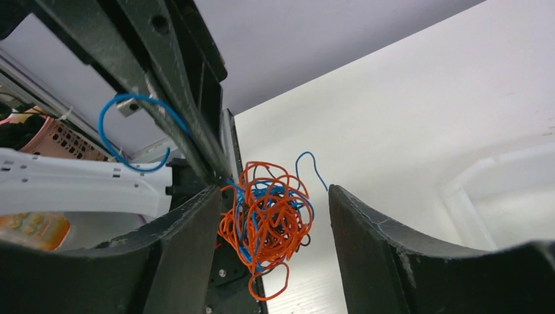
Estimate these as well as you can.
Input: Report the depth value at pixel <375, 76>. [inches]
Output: around 22.4 inches
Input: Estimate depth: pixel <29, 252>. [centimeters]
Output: around 3.9 centimeters
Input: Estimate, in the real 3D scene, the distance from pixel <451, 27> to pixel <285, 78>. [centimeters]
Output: around 35.9 centimeters
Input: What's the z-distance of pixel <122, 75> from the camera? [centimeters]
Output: around 13.6 centimeters
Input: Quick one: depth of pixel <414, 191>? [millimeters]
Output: around 405 millimeters
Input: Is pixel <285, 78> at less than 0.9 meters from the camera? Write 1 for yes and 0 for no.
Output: 1
